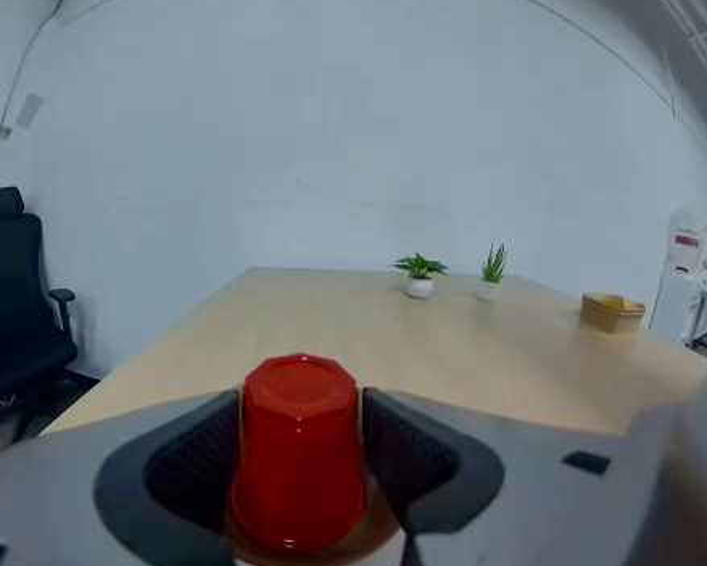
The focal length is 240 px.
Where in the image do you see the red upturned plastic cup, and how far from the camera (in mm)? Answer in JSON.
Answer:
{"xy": [300, 445], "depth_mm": 95}

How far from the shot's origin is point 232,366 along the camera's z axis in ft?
0.779

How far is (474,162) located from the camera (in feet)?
2.644

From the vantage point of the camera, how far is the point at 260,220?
0.745 meters

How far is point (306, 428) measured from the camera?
3.77 inches

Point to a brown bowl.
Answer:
[369, 541]

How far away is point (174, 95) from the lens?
0.578 metres

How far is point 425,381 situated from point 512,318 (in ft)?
1.044

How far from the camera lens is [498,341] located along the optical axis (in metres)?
0.364

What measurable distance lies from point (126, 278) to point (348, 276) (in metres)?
0.886

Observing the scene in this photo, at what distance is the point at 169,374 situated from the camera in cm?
19.9

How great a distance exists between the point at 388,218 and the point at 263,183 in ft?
1.429

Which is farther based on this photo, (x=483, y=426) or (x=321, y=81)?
(x=321, y=81)

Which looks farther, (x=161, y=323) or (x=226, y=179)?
(x=161, y=323)

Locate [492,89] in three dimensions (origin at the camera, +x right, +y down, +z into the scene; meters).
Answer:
(0.568, -0.719, 0.748)

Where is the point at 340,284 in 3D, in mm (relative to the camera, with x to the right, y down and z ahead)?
(-32, 4, 620)

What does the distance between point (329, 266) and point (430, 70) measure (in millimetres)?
806

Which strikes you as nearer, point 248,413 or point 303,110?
point 248,413

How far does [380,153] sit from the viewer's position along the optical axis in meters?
0.756
